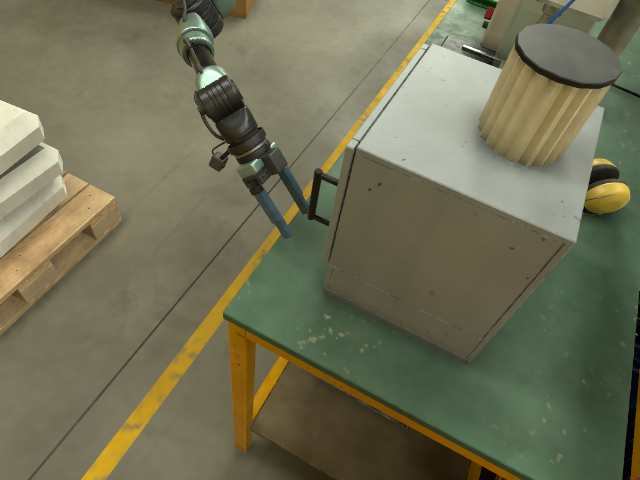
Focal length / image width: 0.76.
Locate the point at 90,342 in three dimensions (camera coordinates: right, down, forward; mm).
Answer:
(-782, 349, 1664)

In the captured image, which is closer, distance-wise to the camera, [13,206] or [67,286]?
[13,206]

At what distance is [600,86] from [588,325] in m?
0.540

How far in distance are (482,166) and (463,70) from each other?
213 mm

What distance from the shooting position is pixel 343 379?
0.798m

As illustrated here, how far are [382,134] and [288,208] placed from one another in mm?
1522

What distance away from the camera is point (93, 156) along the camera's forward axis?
7.169 feet

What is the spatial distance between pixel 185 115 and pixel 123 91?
1.183ft

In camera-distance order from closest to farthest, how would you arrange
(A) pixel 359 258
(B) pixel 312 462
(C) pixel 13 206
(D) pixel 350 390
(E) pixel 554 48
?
(E) pixel 554 48 → (A) pixel 359 258 → (D) pixel 350 390 → (B) pixel 312 462 → (C) pixel 13 206

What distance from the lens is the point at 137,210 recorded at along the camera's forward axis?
2.031 meters

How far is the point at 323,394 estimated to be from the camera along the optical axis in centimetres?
144.8

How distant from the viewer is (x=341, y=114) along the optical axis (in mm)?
2583

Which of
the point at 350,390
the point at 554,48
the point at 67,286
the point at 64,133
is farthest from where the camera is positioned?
the point at 64,133

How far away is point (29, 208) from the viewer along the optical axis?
1.664m

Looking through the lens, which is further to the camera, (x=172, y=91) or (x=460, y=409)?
(x=172, y=91)

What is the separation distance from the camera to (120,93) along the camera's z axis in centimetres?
246.9

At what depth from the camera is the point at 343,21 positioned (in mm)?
3170

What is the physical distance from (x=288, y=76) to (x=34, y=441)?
6.862 feet

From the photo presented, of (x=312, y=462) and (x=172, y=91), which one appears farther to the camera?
(x=172, y=91)

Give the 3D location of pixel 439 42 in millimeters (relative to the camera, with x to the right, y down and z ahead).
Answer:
(361, -597, 1475)

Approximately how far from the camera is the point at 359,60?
2.916 meters

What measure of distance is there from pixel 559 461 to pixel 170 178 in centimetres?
185.0

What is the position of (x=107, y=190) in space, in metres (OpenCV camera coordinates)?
(-0.903, -0.210, 2.076)
